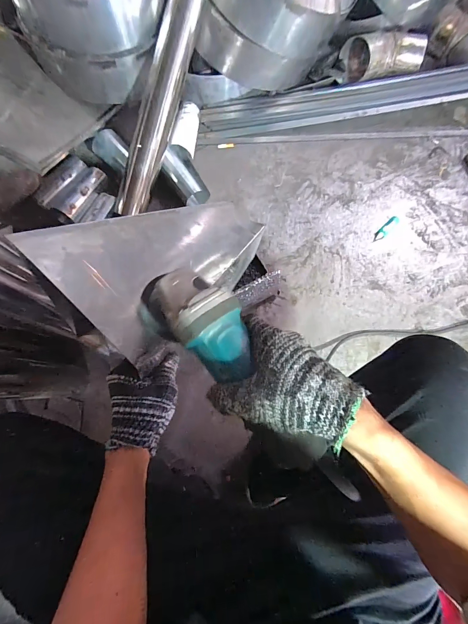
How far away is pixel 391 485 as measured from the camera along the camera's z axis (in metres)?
0.284

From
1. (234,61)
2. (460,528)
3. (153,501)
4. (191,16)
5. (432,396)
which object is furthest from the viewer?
(234,61)

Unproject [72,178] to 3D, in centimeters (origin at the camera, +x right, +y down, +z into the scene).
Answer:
(-46.1, -38.1, 87.6)

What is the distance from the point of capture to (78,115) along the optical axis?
914 mm

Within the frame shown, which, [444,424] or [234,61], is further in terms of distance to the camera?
[234,61]

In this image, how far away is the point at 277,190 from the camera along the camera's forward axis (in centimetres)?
94.8

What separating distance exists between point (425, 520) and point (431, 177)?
3.364 ft

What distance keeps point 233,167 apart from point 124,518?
3.050ft

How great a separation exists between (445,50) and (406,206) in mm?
591

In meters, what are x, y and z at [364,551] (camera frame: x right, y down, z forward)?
(0.166, 0.303, 0.390)

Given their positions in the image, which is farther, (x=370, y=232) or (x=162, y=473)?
(x=370, y=232)

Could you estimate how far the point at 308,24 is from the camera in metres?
0.836

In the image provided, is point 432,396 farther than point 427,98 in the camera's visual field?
No

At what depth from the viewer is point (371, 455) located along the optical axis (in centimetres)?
27.7

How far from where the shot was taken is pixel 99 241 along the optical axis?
0.444 m

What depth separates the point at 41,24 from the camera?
2.557 feet

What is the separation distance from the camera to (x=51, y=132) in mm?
832

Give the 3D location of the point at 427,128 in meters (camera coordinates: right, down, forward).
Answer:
(0.640, -0.607, 1.017)

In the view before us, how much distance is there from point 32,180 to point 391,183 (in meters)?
1.039

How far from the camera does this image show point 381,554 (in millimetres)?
385

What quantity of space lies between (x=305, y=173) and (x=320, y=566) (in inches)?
37.61

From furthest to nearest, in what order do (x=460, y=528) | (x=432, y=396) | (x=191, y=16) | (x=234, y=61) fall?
(x=234, y=61), (x=191, y=16), (x=432, y=396), (x=460, y=528)

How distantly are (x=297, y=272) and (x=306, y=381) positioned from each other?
63.9 centimetres
